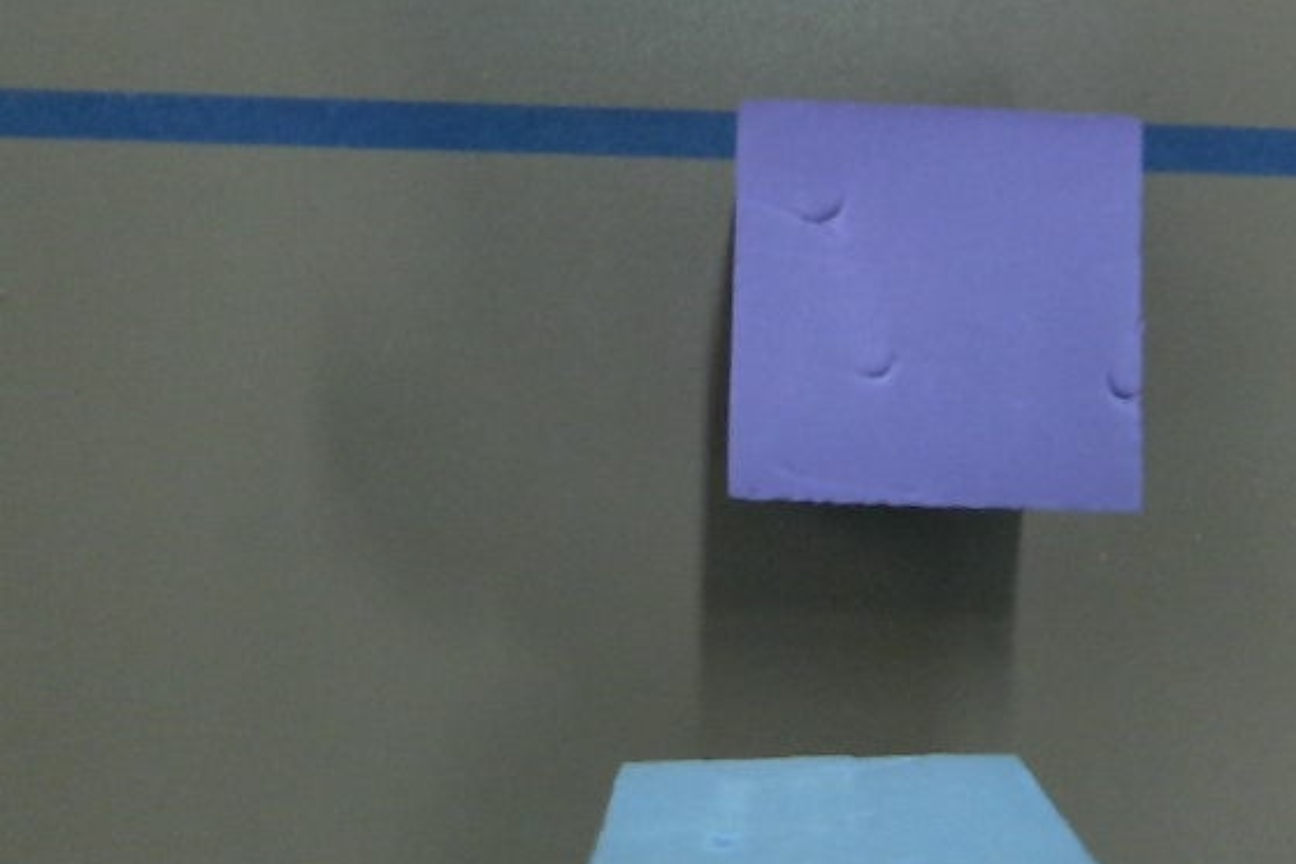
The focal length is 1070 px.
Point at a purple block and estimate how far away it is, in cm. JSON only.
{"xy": [937, 261], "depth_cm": 16.0}
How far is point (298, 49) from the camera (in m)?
0.218
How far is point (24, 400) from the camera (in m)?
0.215
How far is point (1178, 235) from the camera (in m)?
0.221
